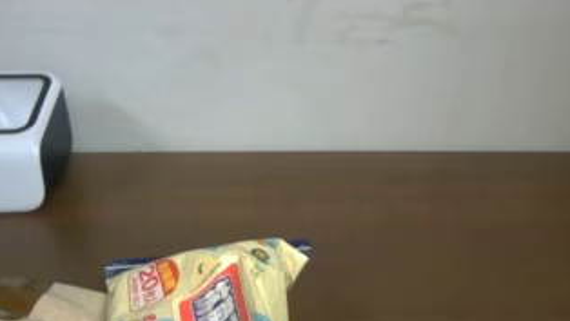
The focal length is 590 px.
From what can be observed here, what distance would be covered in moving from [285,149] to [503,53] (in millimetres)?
250

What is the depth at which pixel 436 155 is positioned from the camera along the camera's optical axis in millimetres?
633

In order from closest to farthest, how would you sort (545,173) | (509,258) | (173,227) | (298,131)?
(509,258) → (173,227) → (545,173) → (298,131)

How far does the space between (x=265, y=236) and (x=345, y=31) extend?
237 mm

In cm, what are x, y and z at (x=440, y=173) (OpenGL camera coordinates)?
(15.8, -1.3, -58.8)

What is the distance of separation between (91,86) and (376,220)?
1.077ft

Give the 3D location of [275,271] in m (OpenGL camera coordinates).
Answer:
(-0.005, -0.066, -0.348)

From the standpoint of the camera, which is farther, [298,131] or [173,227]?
[298,131]

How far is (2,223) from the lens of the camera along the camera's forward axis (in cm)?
51.1

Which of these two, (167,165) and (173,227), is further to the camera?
(167,165)

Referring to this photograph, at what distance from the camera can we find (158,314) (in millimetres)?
337

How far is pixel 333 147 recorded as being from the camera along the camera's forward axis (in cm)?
65.0

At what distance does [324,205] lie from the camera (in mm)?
530

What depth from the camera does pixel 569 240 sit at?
1.520 ft

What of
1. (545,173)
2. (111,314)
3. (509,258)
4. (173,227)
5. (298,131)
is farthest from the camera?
(298,131)

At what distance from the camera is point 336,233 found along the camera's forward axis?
1.591 ft

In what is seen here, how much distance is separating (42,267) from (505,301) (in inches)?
13.30

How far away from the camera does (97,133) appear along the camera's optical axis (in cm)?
65.2

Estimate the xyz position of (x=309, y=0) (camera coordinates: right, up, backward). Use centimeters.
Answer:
(2.5, 15.3, -58.8)

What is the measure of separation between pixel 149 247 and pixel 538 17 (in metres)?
0.434

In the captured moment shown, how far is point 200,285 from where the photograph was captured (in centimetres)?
34.6

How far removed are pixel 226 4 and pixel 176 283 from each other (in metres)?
0.324

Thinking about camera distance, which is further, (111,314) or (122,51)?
(122,51)
